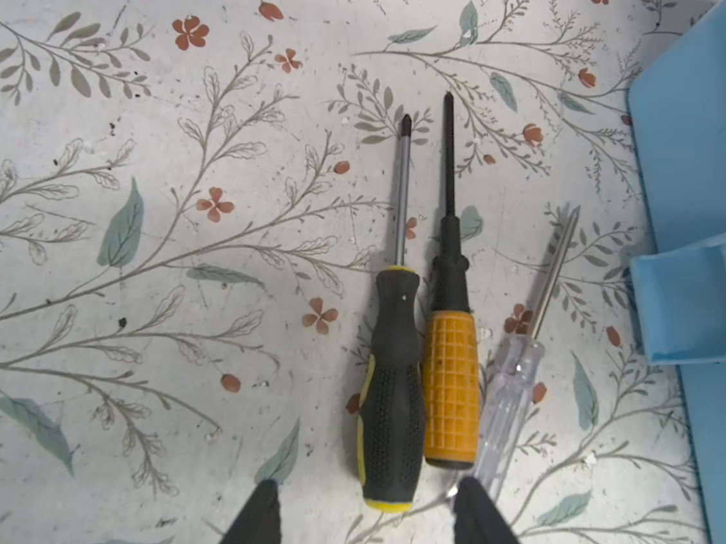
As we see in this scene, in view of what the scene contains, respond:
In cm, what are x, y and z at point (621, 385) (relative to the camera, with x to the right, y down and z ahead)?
(12.1, 5.0, 20.4)

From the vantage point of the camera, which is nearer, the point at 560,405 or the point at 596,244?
the point at 560,405

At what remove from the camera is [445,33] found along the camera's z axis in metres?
0.23

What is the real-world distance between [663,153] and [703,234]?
4.5cm

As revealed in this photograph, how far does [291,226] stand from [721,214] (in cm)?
18.5

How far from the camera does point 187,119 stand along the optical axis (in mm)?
188

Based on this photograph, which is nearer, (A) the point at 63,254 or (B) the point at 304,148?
(A) the point at 63,254

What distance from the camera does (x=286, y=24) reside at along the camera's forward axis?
208 mm

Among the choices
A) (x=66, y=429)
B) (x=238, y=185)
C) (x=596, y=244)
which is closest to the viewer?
(x=66, y=429)

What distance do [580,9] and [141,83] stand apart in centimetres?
24.3

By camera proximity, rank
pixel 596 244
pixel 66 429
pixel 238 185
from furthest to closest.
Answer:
pixel 596 244, pixel 238 185, pixel 66 429

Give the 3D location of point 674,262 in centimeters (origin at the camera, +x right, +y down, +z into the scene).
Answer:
(14.3, -0.4, 19.7)

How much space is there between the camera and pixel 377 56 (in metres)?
0.21

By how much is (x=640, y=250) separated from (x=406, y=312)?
13.7 centimetres

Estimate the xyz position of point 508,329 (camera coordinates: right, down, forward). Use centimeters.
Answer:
(6.7, 2.4, 19.8)

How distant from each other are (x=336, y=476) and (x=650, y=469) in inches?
5.63

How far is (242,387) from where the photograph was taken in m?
0.17

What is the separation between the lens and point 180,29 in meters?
0.20

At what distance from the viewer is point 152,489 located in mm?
158

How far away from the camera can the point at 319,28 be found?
21.1cm

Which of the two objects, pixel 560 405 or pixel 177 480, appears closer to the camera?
pixel 177 480

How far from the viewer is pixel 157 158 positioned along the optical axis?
182mm

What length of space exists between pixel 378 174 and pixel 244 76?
0.07 m
